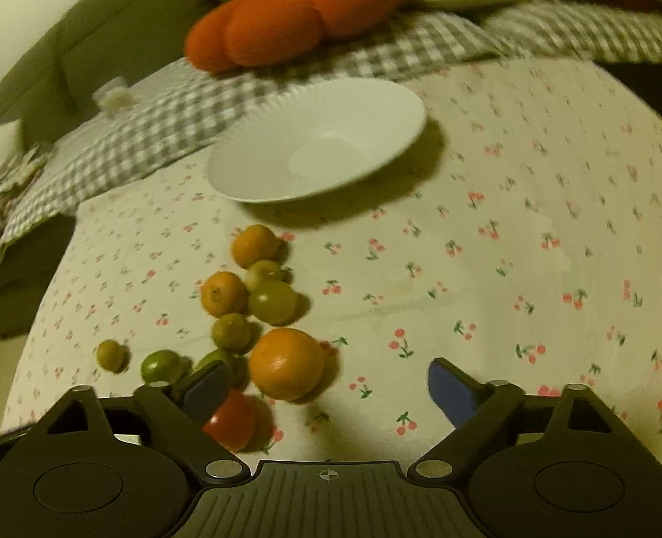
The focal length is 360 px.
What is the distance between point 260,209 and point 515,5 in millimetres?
548

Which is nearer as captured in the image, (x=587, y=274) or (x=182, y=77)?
(x=587, y=274)

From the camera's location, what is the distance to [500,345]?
17.9 cm

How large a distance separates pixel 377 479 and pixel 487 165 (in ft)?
0.909

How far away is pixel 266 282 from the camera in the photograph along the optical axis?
0.774 ft

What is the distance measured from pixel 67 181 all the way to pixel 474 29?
70.7 cm

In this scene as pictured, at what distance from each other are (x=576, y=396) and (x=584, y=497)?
3.8 cm

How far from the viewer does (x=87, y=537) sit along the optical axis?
32 mm

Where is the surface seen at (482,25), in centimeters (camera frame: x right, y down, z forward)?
(26.4, -42.8, 47.8)

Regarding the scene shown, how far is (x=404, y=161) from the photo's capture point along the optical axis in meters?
0.305

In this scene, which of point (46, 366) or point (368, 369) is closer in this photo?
point (368, 369)

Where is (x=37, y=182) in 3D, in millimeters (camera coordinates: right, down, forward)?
(-758, -229, 673)

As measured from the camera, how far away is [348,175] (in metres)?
0.296

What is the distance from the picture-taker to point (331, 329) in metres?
0.222

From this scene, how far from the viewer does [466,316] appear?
0.196 metres

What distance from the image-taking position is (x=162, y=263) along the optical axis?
33.1 centimetres

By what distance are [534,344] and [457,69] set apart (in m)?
0.339

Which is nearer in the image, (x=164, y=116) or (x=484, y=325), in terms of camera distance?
(x=484, y=325)

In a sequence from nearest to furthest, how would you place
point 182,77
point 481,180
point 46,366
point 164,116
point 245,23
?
point 481,180 → point 46,366 → point 245,23 → point 164,116 → point 182,77

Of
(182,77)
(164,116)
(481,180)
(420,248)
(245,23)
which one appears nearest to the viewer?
(420,248)

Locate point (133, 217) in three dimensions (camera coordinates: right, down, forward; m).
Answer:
(-0.257, -0.069, 0.414)

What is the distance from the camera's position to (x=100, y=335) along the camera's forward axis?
0.970 ft

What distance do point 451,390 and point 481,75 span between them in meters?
0.389
